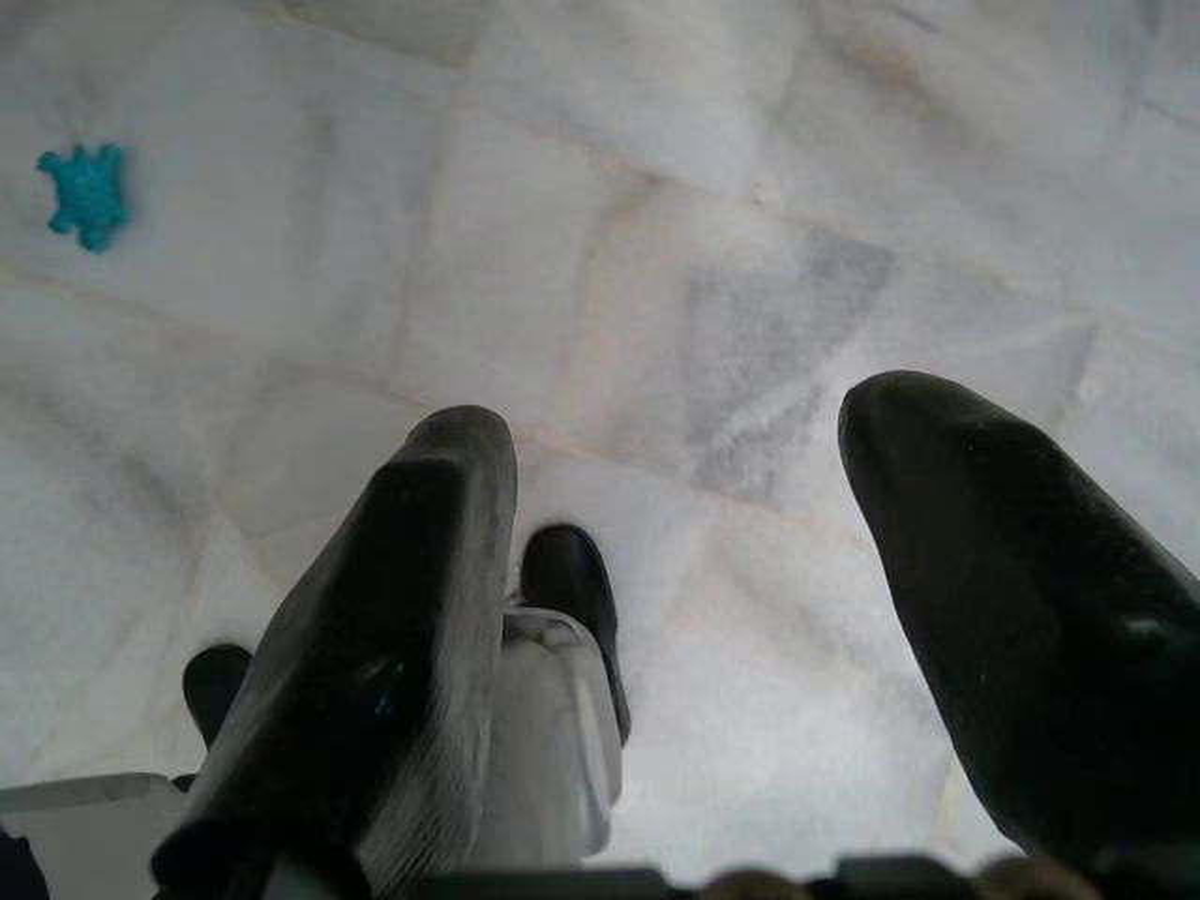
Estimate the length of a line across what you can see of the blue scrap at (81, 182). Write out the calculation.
Physical size ~ 9.3 cm
Endpoints: (79, 145), (85, 248)
Apparent size = sqrt((85 - 79)**2 + (248 - 145)**2) = 103 px
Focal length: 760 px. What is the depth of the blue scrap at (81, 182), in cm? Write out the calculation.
Distance from the camera = focal length * physical size / apparent size = 760 * 9.3 / 103 = 68.6 cm
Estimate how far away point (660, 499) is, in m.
0.649
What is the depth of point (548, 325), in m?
0.657
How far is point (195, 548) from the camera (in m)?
0.653
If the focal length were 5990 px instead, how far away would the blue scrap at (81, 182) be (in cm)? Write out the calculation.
Distance from the camera = focal length * physical size / apparent size = 5990 * 9.3 / 103 = 540.8 cm
